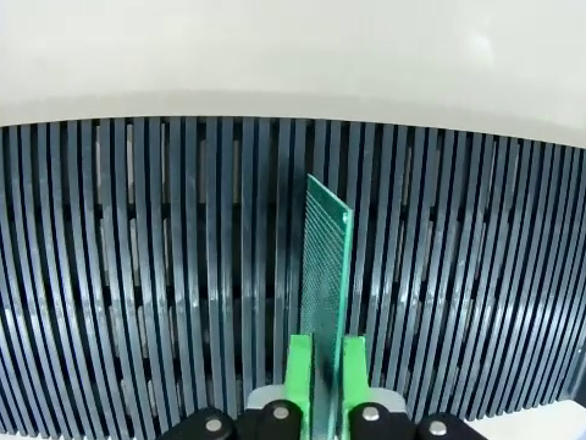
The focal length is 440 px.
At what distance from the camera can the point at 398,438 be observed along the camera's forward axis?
0.298ft

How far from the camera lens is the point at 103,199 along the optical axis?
0.612 feet

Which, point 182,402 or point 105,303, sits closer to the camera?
point 105,303

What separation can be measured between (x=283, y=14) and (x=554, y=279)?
0.698 ft

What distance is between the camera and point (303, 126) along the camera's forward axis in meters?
0.19

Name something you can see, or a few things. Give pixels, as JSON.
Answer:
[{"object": "BCB", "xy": [327, 262]}]

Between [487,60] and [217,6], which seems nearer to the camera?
[217,6]

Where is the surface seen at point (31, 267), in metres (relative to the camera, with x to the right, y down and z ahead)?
(-0.132, 0.022, 0.192)

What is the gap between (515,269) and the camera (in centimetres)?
22.2

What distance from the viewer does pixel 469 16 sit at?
20.8 cm

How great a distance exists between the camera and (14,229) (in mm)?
186

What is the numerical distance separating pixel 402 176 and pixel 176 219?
0.11 metres

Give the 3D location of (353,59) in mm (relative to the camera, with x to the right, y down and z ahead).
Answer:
(29, -80, 207)

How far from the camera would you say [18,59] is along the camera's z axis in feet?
0.60

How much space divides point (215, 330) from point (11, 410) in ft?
0.47

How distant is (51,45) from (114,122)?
0.198 feet

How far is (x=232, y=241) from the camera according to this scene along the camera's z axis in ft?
0.67
